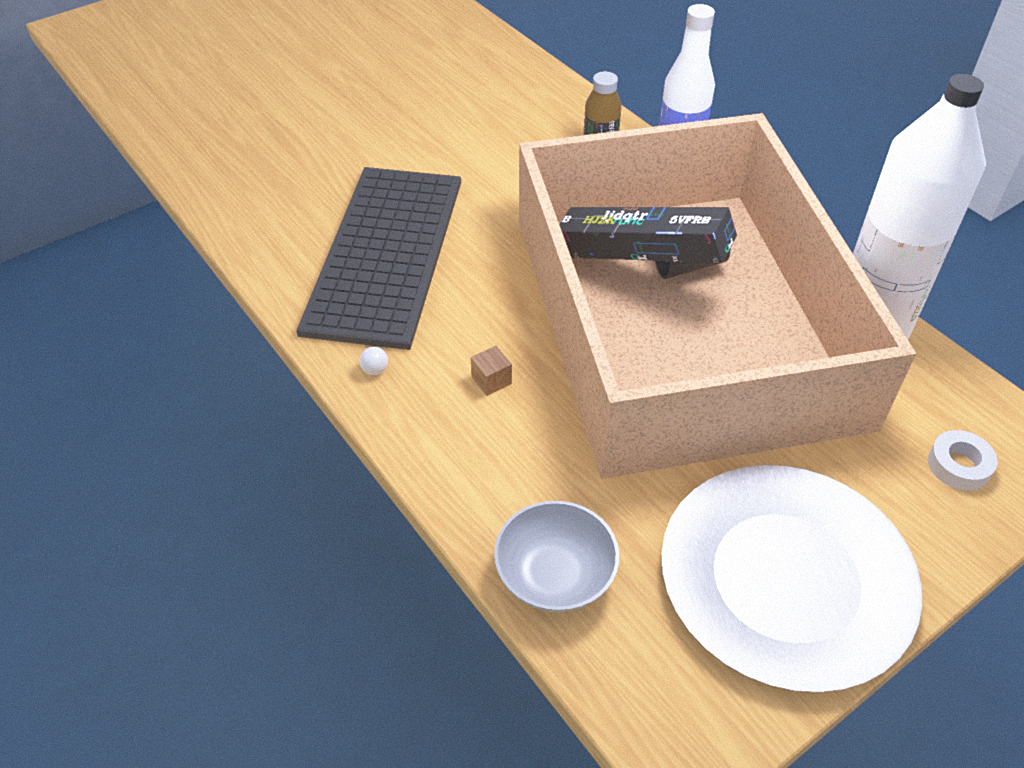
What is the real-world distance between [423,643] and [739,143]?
910 millimetres

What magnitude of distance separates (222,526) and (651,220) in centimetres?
101.8

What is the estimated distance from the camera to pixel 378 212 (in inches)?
48.07

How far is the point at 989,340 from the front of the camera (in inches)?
79.18

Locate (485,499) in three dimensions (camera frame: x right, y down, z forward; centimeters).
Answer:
(-2.6, 11.4, 96.3)

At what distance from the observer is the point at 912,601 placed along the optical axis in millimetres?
874

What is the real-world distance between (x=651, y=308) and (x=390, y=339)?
0.302 metres

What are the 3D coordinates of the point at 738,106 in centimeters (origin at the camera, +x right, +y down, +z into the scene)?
(59.0, -72.3, 255.3)

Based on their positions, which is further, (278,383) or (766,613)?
(278,383)

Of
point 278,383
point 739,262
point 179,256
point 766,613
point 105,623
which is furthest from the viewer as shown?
point 179,256

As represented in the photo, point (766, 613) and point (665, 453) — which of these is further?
point (665, 453)

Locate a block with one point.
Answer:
(491, 370)

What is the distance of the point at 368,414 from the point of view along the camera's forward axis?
103.3cm

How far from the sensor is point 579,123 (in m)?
1.373

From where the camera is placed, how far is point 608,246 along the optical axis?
111.1 centimetres

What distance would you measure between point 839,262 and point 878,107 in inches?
68.81

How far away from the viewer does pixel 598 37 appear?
2.774 metres

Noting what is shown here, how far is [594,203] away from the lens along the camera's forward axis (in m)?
1.219
